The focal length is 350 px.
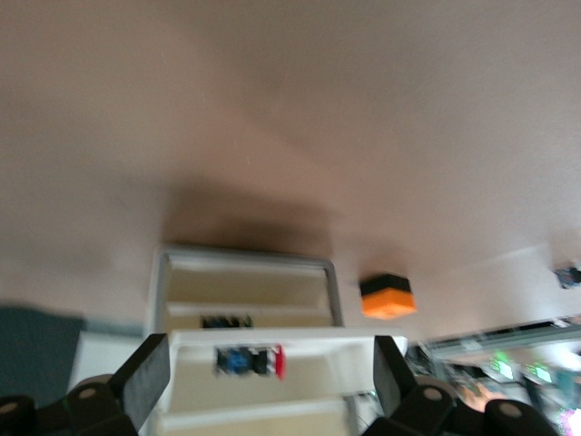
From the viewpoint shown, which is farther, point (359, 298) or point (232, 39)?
point (359, 298)

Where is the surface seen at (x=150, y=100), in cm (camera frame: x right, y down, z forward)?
(-11.5, -9.8, 28.1)

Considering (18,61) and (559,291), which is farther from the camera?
(559,291)

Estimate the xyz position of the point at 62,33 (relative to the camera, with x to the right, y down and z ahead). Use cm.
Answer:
(-15.2, -12.4, 22.9)

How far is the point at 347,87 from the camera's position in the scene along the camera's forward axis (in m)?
0.283

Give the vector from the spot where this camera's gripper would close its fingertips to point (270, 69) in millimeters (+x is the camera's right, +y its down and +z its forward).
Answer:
(-7, -177, 100)

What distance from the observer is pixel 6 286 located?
60.1 cm

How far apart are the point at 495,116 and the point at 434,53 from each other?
107 millimetres

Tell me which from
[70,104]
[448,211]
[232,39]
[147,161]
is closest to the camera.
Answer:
[232,39]

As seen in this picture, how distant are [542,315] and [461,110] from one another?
1102mm

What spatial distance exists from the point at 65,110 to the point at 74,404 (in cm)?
26.4

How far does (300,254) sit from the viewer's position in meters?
0.571

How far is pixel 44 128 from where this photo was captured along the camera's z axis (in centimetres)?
29.9

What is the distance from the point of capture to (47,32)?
0.228 meters

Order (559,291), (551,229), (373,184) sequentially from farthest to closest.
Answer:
(559,291) → (551,229) → (373,184)

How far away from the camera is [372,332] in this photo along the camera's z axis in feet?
1.533

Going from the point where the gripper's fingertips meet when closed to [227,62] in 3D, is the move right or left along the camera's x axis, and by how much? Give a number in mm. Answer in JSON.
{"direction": "left", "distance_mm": 38}

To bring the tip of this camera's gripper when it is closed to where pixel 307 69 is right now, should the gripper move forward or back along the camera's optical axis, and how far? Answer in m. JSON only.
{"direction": "forward", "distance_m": 0.102}

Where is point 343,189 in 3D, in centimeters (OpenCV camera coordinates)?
(5.9, -3.8, 41.2)

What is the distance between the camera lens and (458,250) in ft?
1.953

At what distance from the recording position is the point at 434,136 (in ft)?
1.119

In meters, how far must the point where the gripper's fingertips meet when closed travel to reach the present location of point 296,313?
0.387

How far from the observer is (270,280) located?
58.1 centimetres

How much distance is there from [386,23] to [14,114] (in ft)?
0.980

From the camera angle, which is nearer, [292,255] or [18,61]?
[18,61]

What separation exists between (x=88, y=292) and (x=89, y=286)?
0.121 ft

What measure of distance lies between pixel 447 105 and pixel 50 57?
31.2 cm
